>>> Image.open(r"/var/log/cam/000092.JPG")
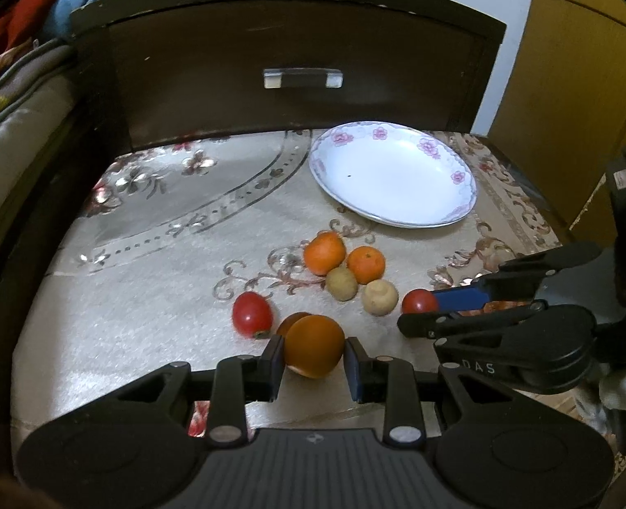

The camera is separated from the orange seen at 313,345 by 13.5 cm.
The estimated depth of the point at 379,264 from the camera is 23.8 cm.
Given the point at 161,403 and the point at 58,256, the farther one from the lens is the point at 58,256.
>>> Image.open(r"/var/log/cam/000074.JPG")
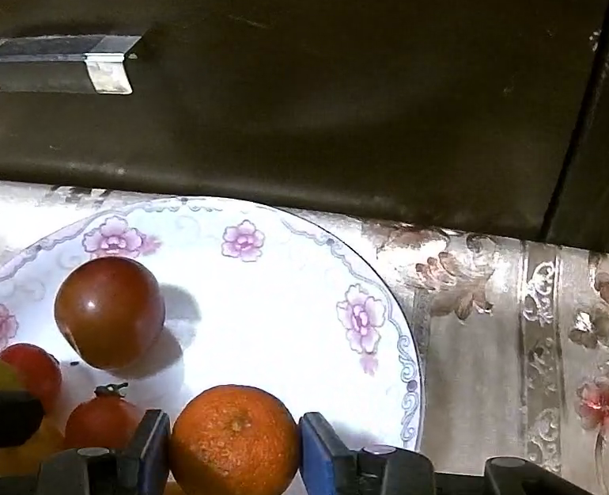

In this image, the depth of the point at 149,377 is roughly 21.6 cm.
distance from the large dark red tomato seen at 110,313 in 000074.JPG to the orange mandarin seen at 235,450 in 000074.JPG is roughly 9.5 cm
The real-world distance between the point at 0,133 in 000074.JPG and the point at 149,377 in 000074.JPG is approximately 16.5 cm.
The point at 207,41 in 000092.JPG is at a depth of 26.2 cm.
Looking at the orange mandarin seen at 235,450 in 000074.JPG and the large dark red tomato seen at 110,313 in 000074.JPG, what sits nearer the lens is the orange mandarin.
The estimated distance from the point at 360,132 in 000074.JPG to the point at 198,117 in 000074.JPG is 7.1 cm.
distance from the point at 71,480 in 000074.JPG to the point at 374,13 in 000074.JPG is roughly 18.5 cm
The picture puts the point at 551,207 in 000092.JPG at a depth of 65.9 cm.
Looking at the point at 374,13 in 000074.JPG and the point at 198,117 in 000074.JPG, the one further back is the point at 198,117 in 000074.JPG.
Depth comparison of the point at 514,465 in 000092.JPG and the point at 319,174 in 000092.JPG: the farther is the point at 319,174 in 000092.JPG.
